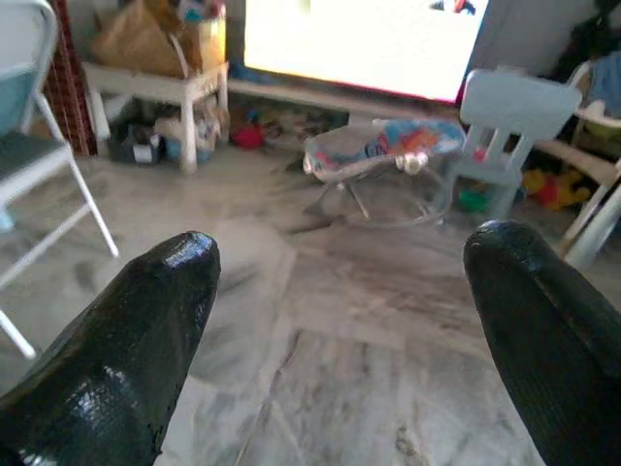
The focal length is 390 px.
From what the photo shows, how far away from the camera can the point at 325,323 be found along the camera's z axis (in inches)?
43.74

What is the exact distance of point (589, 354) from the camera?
0.062 meters

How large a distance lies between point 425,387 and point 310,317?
0.352m

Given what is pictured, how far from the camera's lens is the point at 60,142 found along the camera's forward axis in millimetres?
991

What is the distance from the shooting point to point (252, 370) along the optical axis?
96.2 cm

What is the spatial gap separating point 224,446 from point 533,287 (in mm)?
893

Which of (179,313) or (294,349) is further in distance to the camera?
(294,349)

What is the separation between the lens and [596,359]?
6.1cm

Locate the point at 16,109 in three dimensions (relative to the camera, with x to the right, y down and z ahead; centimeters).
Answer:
(-70.2, -28.5, 93.9)

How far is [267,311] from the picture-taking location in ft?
3.695

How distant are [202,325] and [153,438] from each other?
28 millimetres

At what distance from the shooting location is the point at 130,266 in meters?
0.076

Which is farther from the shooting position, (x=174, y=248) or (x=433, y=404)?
(x=433, y=404)

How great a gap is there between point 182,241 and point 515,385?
7.9cm

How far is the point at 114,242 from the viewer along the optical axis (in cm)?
129.7

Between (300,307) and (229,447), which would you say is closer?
(229,447)

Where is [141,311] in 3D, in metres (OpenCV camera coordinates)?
(-0.029, 0.014, 0.067)

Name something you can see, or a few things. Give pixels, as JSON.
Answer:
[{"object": "brown paper bag", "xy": [136, 39]}]
